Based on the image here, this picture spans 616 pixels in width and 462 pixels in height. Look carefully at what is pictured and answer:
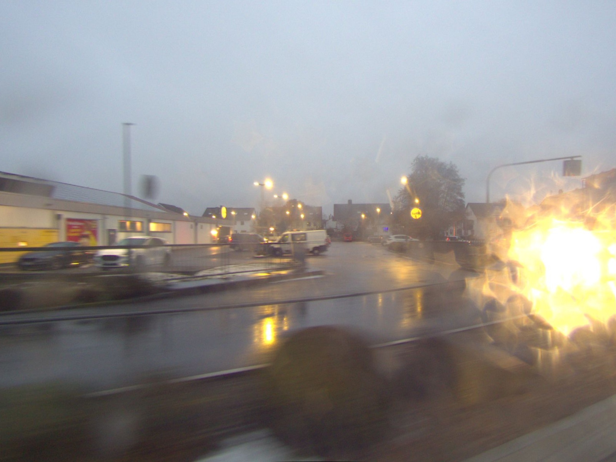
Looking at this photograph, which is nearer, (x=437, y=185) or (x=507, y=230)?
(x=507, y=230)

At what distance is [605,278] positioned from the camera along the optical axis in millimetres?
6224

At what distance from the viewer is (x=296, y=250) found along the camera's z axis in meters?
17.4

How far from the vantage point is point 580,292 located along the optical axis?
6.56m

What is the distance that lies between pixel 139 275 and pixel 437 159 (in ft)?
233

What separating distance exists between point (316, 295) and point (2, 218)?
2156cm

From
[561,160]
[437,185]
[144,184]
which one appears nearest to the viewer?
[144,184]

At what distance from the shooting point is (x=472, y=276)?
14.2 metres

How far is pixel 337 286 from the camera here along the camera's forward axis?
1102 cm

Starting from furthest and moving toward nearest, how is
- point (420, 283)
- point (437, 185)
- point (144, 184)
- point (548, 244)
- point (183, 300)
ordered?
point (437, 185) > point (548, 244) > point (420, 283) > point (144, 184) > point (183, 300)

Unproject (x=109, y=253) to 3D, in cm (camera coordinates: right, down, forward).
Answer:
(-893, 98, 1748)

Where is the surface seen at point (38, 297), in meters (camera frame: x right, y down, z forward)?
(-5.38, 1.28, 7.79)

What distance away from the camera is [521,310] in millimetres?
6848

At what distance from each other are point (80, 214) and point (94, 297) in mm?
23712

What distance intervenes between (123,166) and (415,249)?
24405mm

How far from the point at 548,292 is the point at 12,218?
26.9 meters

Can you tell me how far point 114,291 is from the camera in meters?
8.76

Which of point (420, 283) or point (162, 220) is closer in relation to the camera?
point (420, 283)

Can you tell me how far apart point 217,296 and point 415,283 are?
20.5 feet

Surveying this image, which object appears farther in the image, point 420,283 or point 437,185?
point 437,185

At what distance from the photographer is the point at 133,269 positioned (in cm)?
913

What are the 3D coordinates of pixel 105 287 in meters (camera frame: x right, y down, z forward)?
(-4.56, 1.23, 8.72)

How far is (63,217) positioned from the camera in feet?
88.0
